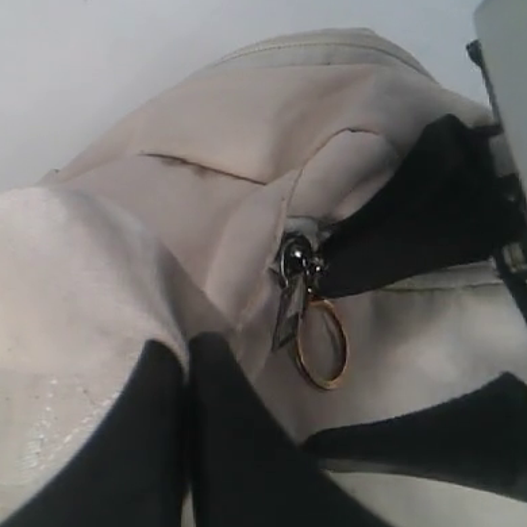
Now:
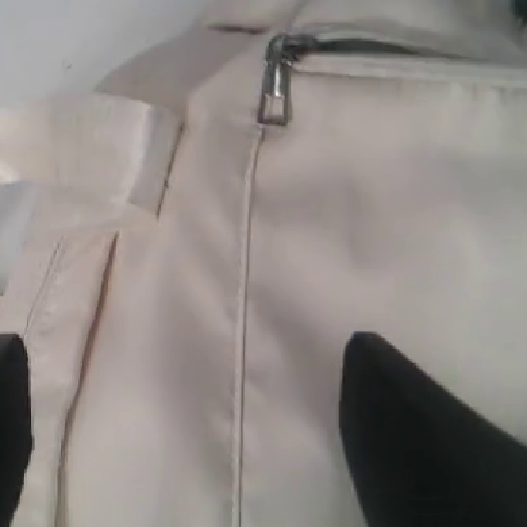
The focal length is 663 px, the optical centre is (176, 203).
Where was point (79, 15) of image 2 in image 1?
out of view
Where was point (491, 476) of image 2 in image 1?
on the gripper
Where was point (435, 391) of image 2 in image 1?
on the gripper
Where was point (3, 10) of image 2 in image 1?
out of view
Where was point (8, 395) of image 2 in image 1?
on the gripper
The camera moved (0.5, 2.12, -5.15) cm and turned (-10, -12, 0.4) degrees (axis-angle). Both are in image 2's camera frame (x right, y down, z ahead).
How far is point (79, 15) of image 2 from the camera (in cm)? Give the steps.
Match in image 1: out of view, so can't triangulate
Estimated depth ≈ 46.9 cm
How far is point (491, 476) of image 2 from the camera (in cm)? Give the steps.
Match in image 1: it moves with the camera, so can't triangulate
Estimated depth ≈ 7.4 cm
